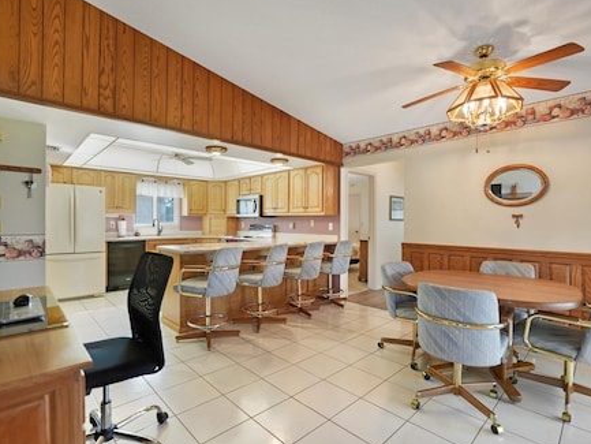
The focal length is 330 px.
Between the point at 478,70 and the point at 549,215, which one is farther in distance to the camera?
the point at 549,215

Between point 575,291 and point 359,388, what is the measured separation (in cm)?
165

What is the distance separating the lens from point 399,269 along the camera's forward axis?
9.96ft

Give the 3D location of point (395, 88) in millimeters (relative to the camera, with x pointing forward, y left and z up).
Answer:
(3184, -965, 1293)

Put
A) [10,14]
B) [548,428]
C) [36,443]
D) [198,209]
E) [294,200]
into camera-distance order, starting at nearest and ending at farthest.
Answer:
[36,443] → [548,428] → [10,14] → [294,200] → [198,209]

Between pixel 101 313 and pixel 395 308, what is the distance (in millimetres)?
3537

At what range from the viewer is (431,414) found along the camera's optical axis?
202 centimetres

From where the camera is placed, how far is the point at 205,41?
9.29ft

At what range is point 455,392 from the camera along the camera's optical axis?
2.17 meters

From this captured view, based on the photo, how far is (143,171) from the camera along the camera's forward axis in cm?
581

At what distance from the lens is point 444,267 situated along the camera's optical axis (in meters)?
3.88

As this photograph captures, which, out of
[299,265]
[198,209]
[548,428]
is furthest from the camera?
[198,209]

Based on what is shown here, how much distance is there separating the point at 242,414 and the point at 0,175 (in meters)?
3.02

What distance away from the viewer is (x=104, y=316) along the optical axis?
3926 mm

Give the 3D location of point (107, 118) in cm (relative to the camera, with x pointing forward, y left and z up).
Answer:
(273, 158, 87)

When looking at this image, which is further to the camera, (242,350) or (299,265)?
(299,265)

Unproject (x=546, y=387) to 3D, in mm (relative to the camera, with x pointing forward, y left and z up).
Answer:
(2411, -1865, -1230)

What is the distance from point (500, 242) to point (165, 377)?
3469 millimetres

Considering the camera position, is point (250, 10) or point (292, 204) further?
point (292, 204)

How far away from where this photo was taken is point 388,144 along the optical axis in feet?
14.6

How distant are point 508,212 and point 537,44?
1677 millimetres

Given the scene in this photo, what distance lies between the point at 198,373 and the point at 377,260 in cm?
395

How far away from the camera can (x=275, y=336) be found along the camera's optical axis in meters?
3.35
